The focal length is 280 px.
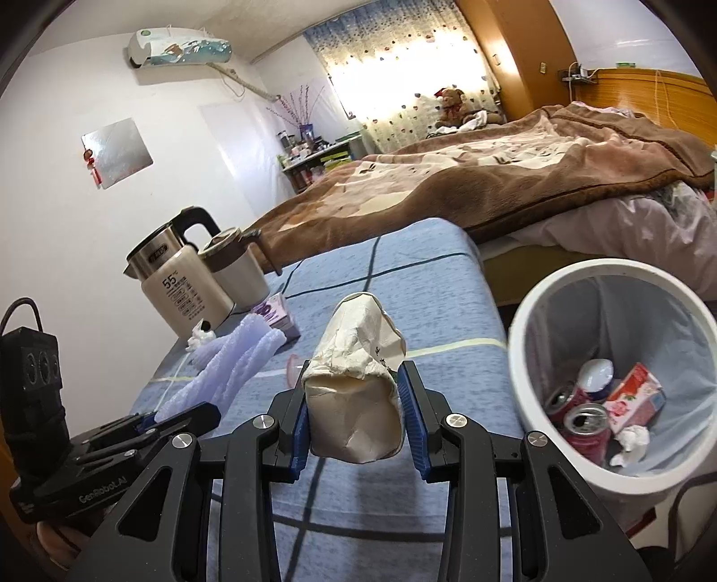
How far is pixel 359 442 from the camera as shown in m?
0.09

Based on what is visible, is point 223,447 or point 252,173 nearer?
point 223,447

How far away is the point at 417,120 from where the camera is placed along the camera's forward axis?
2149 mm

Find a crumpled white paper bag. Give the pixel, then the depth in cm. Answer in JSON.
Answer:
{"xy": [359, 385], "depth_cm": 8.9}

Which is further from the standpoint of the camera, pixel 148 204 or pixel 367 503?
pixel 148 204

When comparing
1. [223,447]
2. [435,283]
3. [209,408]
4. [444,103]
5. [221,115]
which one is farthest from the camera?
[444,103]

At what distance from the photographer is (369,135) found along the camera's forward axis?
2.32 meters

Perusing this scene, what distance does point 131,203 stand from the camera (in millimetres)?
1029

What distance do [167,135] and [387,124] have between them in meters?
1.93

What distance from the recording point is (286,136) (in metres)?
2.35

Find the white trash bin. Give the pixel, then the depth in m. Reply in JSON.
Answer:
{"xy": [520, 358], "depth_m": 0.180}

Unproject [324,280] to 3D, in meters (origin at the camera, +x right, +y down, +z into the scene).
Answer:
(-0.050, -0.034, 0.427)

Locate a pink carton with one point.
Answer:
(632,399)

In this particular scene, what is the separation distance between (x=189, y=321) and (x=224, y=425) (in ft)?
0.86

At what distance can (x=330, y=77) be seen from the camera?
202.5 cm

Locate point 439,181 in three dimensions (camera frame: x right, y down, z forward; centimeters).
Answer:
(18.8, -27.1, 56.5)

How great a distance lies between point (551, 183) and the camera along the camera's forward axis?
43.3 centimetres

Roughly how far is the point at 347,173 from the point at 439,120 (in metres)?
1.29

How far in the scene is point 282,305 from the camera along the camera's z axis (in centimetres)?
34.1

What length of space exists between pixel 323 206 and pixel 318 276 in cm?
66.9
